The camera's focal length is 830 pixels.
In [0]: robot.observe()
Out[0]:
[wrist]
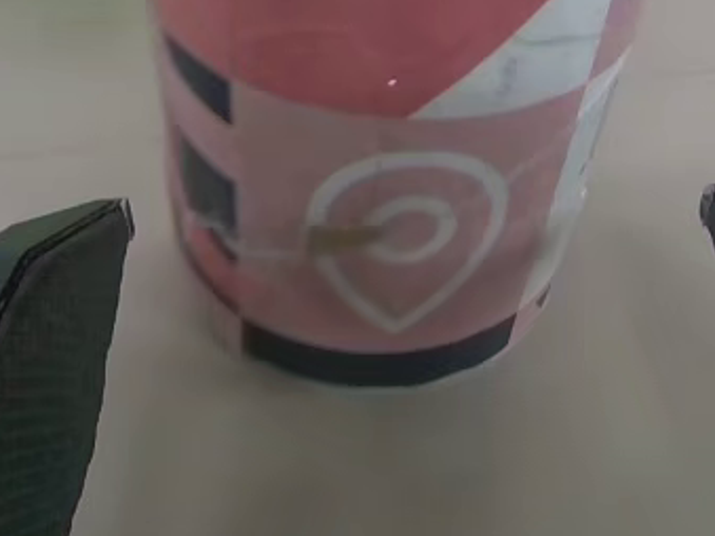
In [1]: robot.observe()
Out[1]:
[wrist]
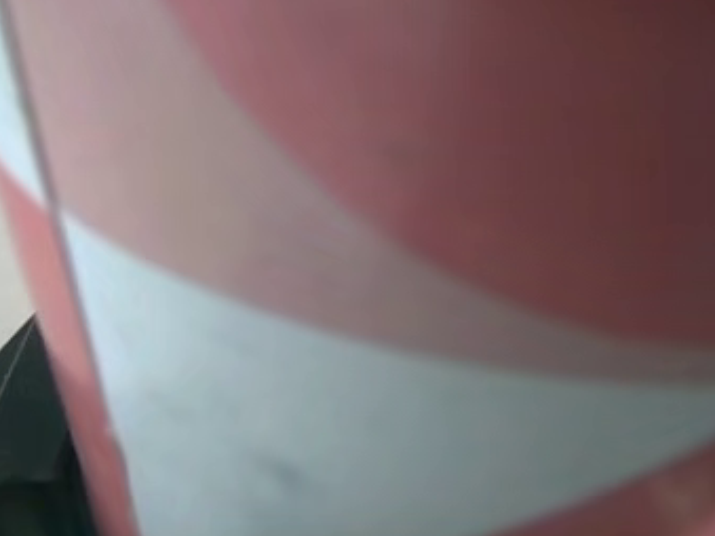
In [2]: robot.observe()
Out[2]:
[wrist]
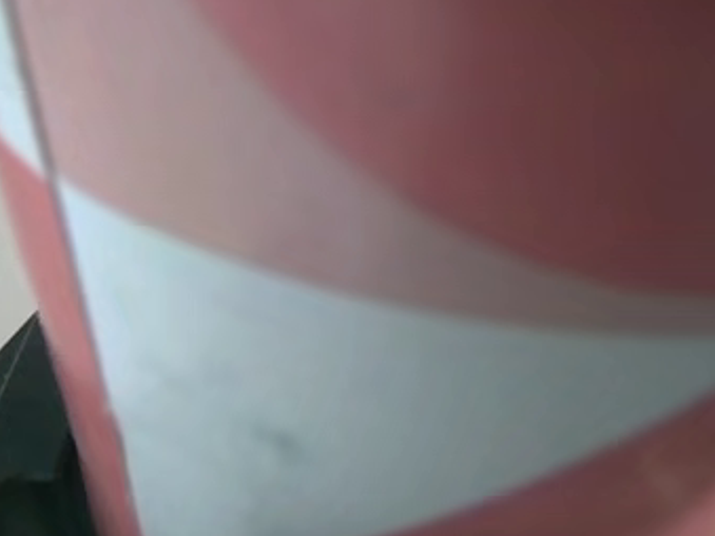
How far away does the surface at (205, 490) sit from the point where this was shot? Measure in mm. Along the camera's viewing axis, the surface at (205, 490) is 63 mm out.
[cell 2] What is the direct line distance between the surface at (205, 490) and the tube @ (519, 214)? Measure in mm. The surface at (205, 490) and the tube @ (519, 214) are 33 mm apart.
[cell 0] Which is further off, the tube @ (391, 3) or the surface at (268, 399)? Between the surface at (268, 399) and the tube @ (391, 3), the one that lies farther from the camera is the surface at (268, 399).
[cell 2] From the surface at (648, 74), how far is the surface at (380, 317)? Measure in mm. The Euclidean distance from the surface at (648, 74) to the surface at (380, 317) measures 21 mm.
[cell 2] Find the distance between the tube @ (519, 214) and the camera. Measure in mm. In camera coordinates, the tube @ (519, 214) has a depth of 47 mm.
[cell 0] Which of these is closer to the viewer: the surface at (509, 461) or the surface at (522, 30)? Weighing the surface at (509, 461) against the surface at (522, 30) for camera distance, the nearer is the surface at (522, 30).
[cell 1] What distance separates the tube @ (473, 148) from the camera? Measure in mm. Seen from the camera, the tube @ (473, 148) lies at a depth of 51 mm.
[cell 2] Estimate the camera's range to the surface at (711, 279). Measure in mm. From where the picture was taken, the surface at (711, 279) is about 50 mm away.
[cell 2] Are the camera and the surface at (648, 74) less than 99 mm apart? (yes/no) yes
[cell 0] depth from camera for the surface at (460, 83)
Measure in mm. The distance between the lens and the surface at (460, 83) is 80 mm.
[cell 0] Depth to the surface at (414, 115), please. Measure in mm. The scene depth at the surface at (414, 115) is 83 mm.
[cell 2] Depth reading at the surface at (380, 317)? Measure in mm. The distance from the camera to the surface at (380, 317) comes out to 51 mm.
